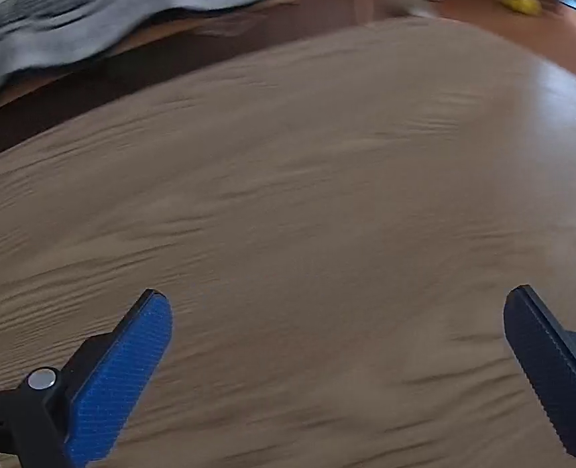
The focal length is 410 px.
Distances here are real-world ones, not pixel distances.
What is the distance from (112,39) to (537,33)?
1.584 metres

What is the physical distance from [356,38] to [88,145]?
1.087 feet

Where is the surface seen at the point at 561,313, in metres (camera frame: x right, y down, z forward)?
(0.166, 0.056, 0.212)

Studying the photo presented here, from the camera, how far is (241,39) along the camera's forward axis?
145.9 centimetres

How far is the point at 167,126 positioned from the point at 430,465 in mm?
351

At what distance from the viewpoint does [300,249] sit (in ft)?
0.894

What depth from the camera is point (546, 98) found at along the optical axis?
347mm

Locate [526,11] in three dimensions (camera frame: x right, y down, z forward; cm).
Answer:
(107.6, -98.6, 144.0)

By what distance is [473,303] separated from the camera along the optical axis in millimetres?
230

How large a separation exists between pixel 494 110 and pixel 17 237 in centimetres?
45.1

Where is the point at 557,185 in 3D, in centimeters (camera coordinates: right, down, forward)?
(21.3, -3.3, 27.6)

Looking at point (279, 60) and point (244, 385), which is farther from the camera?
point (279, 60)

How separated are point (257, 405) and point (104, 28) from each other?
962 millimetres

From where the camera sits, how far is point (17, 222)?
1.040ft

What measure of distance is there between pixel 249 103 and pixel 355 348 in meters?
0.259

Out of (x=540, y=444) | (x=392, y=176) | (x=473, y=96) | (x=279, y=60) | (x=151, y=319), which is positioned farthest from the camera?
(x=279, y=60)

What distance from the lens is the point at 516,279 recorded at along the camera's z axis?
23.3 centimetres

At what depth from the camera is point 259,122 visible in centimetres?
36.4

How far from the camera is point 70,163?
0.360 meters

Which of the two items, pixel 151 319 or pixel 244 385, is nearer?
pixel 151 319

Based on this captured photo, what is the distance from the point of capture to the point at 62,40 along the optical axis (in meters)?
0.811

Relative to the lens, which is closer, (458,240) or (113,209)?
(458,240)

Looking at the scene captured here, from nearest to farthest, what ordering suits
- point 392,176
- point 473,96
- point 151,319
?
point 151,319 < point 392,176 < point 473,96
